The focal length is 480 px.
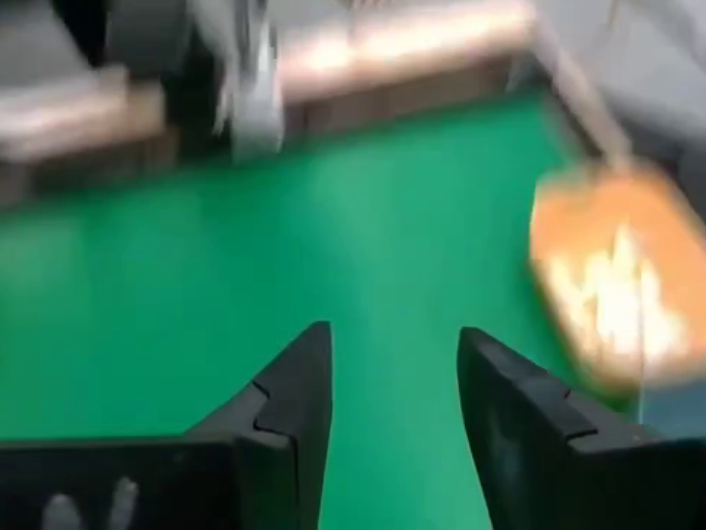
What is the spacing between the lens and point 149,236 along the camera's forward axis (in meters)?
0.46

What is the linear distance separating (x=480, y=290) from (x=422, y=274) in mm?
50

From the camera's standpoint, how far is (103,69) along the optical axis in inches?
15.51

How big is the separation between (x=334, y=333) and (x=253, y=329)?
68 mm

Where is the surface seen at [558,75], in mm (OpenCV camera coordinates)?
(222, -204, 514)

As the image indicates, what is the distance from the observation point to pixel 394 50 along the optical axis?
22.79 inches

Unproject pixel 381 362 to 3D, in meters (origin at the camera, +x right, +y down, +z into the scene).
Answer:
(0.022, 0.076, 0.371)

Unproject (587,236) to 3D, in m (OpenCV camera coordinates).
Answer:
(0.199, -0.024, 0.403)

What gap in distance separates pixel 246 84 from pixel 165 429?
34.9cm

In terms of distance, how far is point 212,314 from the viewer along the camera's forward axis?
40.7cm

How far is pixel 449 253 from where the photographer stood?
421 mm

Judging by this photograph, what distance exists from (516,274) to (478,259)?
0.03 m

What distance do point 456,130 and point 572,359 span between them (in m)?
0.26

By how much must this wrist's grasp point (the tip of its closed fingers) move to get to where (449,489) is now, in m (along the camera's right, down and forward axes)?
(0.054, 0.132, 0.210)

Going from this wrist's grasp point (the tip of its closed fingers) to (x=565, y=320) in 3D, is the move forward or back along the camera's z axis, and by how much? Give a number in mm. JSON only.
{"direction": "forward", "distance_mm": 247}

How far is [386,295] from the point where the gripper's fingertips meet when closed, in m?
0.29

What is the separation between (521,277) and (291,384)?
0.36m

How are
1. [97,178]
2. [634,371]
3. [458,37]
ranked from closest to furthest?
[634,371], [97,178], [458,37]

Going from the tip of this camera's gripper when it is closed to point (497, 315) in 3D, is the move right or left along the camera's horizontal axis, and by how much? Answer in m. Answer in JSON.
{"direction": "right", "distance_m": 0.106}

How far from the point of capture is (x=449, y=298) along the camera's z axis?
0.40 m

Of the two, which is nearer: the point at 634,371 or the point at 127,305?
the point at 634,371

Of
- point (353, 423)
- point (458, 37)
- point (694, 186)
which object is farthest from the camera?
point (694, 186)

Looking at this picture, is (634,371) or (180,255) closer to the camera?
(634,371)

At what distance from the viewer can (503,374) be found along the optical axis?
0.08 meters

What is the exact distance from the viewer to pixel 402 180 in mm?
471

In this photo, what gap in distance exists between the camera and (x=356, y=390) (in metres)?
0.36

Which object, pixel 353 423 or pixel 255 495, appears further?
pixel 353 423
